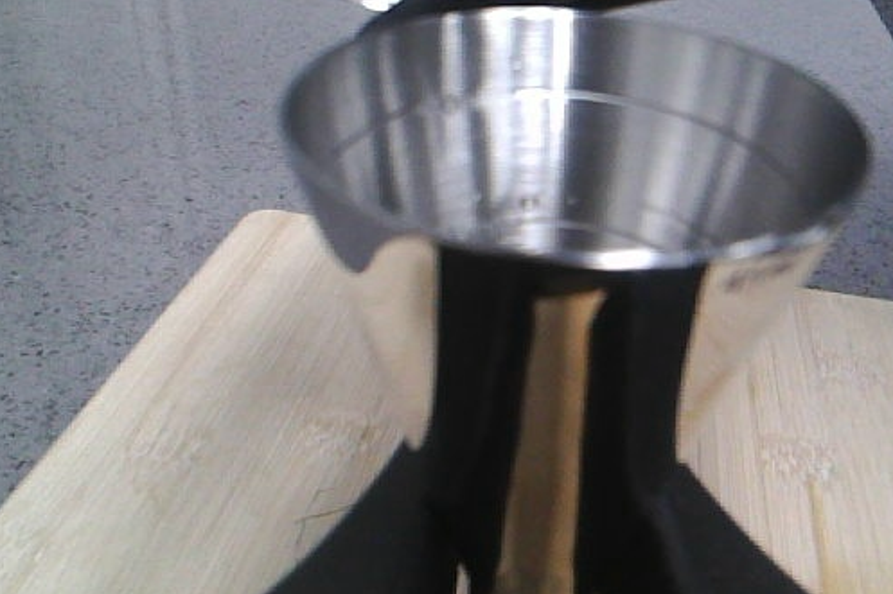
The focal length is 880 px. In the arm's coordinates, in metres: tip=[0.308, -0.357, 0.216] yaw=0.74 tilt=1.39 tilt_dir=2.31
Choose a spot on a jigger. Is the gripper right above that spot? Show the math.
Jigger: at (574, 207)
Where the gripper would land: (533, 472)
Offset right in the picture ≈ 0.002 m
Offset up in the picture ≈ -0.001 m
Picture right, in the arm's axes = (cos(yaw), sin(yaw)) = (cos(0.74), sin(0.74)) = (0.738, 0.674)
Picture up, in the arm's axes = (-sin(yaw), cos(yaw)) = (-0.674, 0.738)
Move = offset right * picture right + offset up * picture up = 0.002 * (0.738, 0.674) + (-0.001) * (-0.674, 0.738) = (0.002, 0.001) m
Target = tip + move = (0.308, -0.357) + (0.002, 0.001) = (0.310, -0.356) m
Length of the move = sqrt(0.002^2 + 0.001^2) = 0.002 m
Lined up (within 0.02 m)? 0.002 < 0.02, so yes
